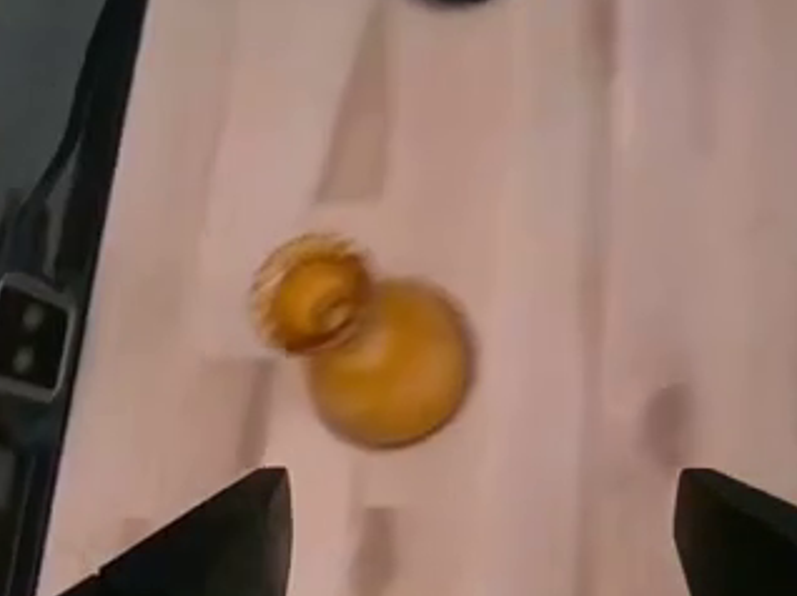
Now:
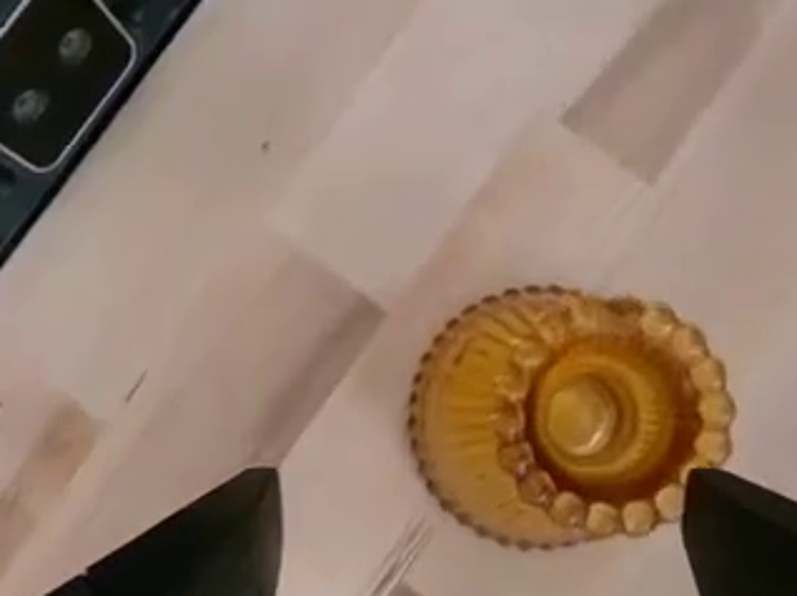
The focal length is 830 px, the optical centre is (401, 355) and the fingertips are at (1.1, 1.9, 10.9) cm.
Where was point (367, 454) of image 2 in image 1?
[306, 444]
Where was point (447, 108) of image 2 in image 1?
[251, 233]
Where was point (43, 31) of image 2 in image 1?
[11, 315]
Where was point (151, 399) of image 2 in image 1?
[175, 488]
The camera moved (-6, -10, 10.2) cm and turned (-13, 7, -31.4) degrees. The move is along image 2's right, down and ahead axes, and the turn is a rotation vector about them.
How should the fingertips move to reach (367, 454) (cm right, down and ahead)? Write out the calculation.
In image 1: (306, 444)
Lens distortion: small
Corrected for the turn = (306, 444) rotated by (13, -7, 31.4) degrees = (222, 171)
Disparity in y = 171 - 454 = -283 px
Pixels from centre = 171 - 355 = -184 px
Depth = (focal length * move down - pixels from centre * move ahead) / disparity = (830 * (-10) - (-184) * 10.2) / (-283) = (-8300 - (-1876.8)) / (-283) = -6423.2 / (-283) = 22.7 cm
Right of the camera = (x - centre x) * depth / focal length = (367 - 401) * 22.7 / 830 = -0.9 cm
Down from the camera = (y - centre y) * depth / focal length = (454 - 355) * 22.7 / 830 = 2.7 cm
From the fingertips = (right, down, depth) - fingertips = (-0.9, 2.7, 22.7) - (1.1, 1.9, 10.9) = (-2.0, 0.8, 11.8) cm
Between the fingers? no
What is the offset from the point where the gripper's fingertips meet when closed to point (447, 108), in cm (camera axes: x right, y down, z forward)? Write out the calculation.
In image 1: (251, 233)
Lens distortion: small
Corrected for the turn = (251, 233) rotated by (13, -7, 31.4) degrees = (282, -63)
Disparity in y = -63 - 108 = -171 px
Pixels from centre = -63 - 355 = -418 px
Depth = (focal length * move down - pixels from centre * move ahead) / disparity = (830 * (-10) - (-418) * 10.2) / (-171) = (-8300 - (-4263.6)) / (-171) = -4036.4 / (-171) = 23.6 cm
Right of the camera = (x - centre x) * depth / focal length = (447 - 401) * 23.6 / 830 = 1.3 cm
Down from the camera = (y - centre y) * depth / focal length = (108 - 355) * 23.6 / 830 = -7.0 cm
From the fingertips = (right, down, depth) - fingertips = (1.3, -7.0, 23.6) - (1.1, 1.9, 10.9) = (0.2, -8.9, 12.7) cm
Between the fingers? no
